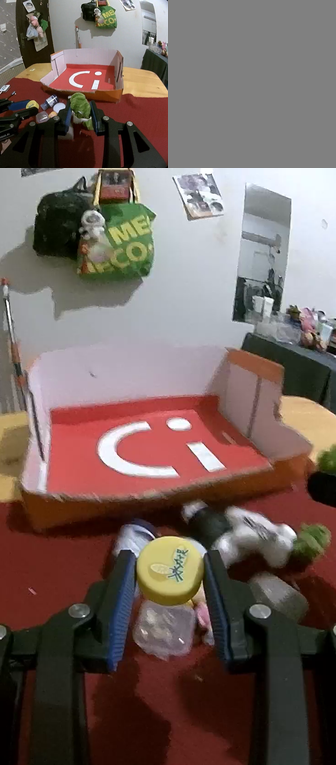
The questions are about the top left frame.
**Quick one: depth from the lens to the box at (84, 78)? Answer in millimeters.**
338

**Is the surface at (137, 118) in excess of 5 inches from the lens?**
yep

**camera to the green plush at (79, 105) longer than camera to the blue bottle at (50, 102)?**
nope

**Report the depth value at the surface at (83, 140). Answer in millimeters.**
139

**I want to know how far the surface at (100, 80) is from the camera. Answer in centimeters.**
31.5

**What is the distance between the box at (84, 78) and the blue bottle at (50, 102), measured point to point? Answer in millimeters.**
178

